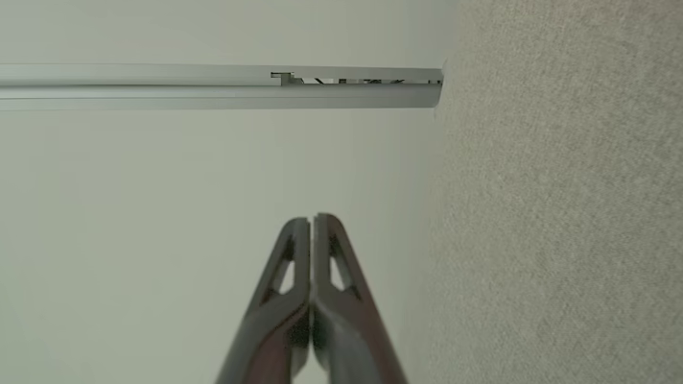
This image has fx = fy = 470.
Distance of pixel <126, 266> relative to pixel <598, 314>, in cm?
About 49.7 cm.
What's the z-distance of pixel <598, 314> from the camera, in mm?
About 194 mm.
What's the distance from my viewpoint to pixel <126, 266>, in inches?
About 21.3 in.
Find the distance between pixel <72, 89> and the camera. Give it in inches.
About 18.2 in.
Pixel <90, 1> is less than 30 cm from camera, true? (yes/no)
No.
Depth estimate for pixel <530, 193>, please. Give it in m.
About 0.243 m.
